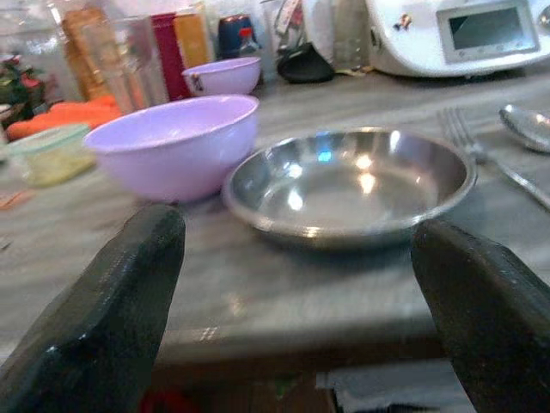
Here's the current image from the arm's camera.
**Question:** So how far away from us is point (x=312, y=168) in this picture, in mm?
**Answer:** Point (x=312, y=168) is at a depth of 283 mm.

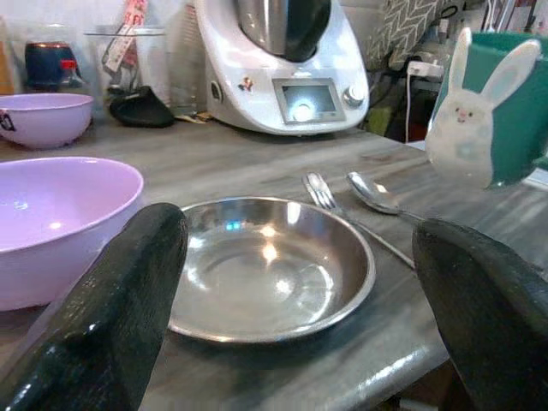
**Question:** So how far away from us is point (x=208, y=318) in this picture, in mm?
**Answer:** Point (x=208, y=318) is at a depth of 209 mm.

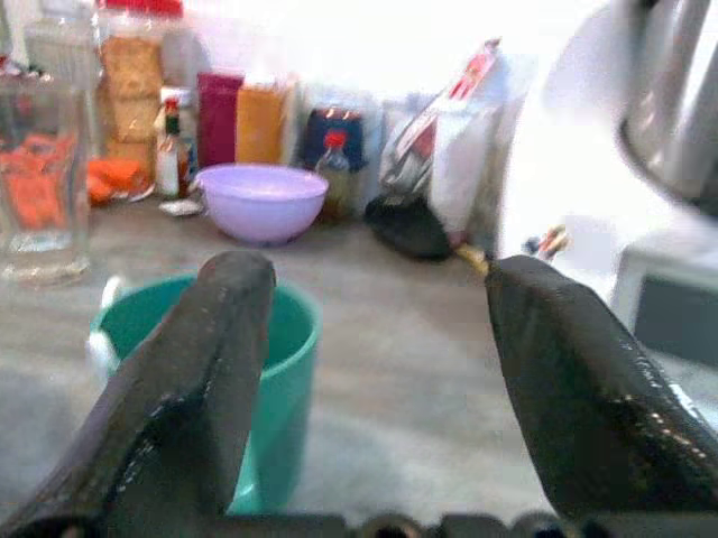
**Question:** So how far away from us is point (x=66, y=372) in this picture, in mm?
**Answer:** Point (x=66, y=372) is at a depth of 265 mm.

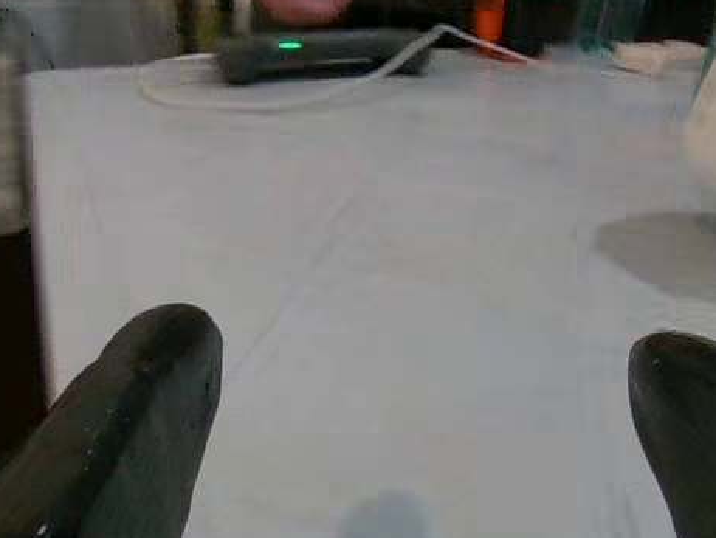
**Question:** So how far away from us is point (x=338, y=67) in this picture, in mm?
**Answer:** Point (x=338, y=67) is at a depth of 570 mm.

